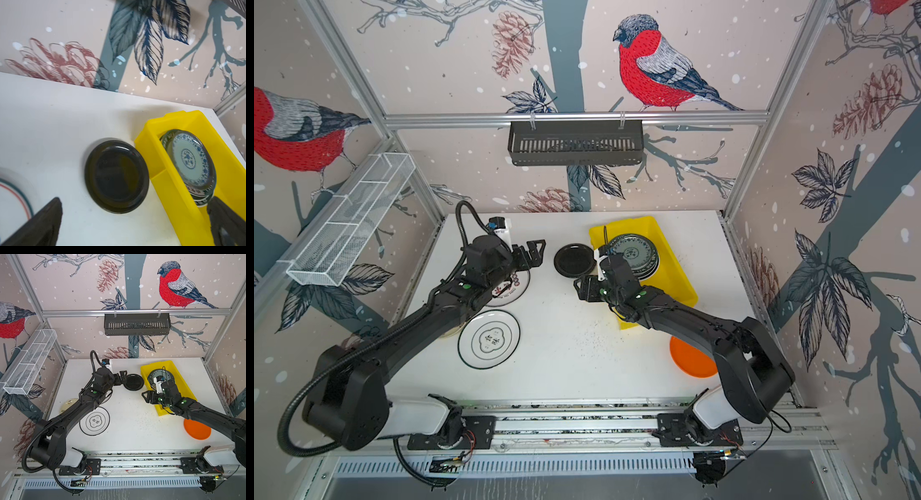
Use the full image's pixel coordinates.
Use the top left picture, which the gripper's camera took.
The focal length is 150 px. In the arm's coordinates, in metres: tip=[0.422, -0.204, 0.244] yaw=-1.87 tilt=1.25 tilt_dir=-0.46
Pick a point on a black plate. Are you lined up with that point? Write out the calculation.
Black plate: at (117, 176)
Where the gripper would land if lowered vertically: (73, 243)
Gap right in the picture ≈ 0.068 m
Gap up in the picture ≈ 0.115 m
Picture right, in the arm's axes = (cos(yaw), sin(yaw)) = (cos(-1.87), sin(-1.87)) = (-0.295, -0.956)
Picture up, in the arm's axes = (-sin(yaw), cos(yaw)) = (0.956, -0.295)
Move = gap right * picture right + gap up * picture up = 0.068 * (-0.295, -0.956) + 0.115 * (0.956, -0.295) = (0.090, -0.099) m
New position = tip + move = (0.422, -0.204) + (0.090, -0.099) = (0.512, -0.303) m
Length of the move = sqrt(0.090^2 + (-0.099)^2) = 0.134 m
Lined up (within 0.02 m)? 0.134 >= 0.02, so no
